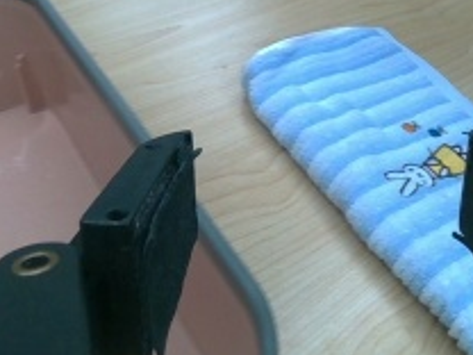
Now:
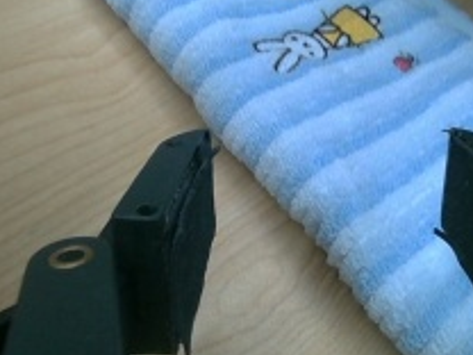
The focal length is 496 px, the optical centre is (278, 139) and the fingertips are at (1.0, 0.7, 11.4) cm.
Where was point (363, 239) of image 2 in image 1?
out of view
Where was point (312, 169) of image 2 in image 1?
[437, 268]
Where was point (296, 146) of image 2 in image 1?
[424, 251]
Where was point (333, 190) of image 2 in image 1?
[453, 283]
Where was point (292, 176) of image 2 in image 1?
[423, 272]
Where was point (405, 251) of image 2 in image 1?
out of view
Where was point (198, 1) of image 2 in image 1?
[344, 140]
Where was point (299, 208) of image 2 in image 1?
[428, 294]
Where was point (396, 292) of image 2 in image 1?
out of view
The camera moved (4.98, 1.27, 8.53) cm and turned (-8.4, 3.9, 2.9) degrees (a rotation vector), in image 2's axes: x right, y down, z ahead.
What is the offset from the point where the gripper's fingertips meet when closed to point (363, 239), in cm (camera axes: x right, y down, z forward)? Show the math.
Same point in image 1: out of view, so can't triangulate
Depth by eye ~ 14.8 cm
Right of the camera = (x - centre x) * depth / focal length = (363 - 278) * 14.8 / 496 = 2.5 cm
Down from the camera = (y - centre y) * depth / focal length = (239 - 139) * 14.8 / 496 = 3.0 cm
Offset = (right, down, depth) - fingertips = (2.5, 3.0, 14.8) - (1.0, 0.7, 11.4) = (1.5, 2.3, 3.4) cm
Between the fingers? no
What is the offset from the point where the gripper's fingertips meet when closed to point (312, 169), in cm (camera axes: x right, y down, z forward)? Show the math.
Same point in image 1: (437, 268)
Lens distortion: small
Corrected for the turn = (437, 268) rotated by (8.4, -3.9, -2.9) degrees = (401, 184)
Parallax in x = 401 - 312 = 89 px
Pixels from centre = 401 - 278 = 123 px
Depth = (focal length * move right - pixels from centre * move ahead) / parallax = (496 * 4.98 - 123 * 8.53) / 89 = (2470.08 - 1049.19) / 89 = 1420.89 / 89 = 16.0 cm
Right of the camera = (x - centre x) * depth / focal length = (312 - 278) * 16.0 / 496 = 1.1 cm
Down from the camera = (y - centre y) * depth / focal length = (169 - 139) * 16.0 / 496 = 1.0 cm
Offset = (right, down, depth) - fingertips = (1.1, 1.0, 16.0) - (1.0, 0.7, 11.4) = (0.1, 0.3, 4.6) cm
Between the fingers? no
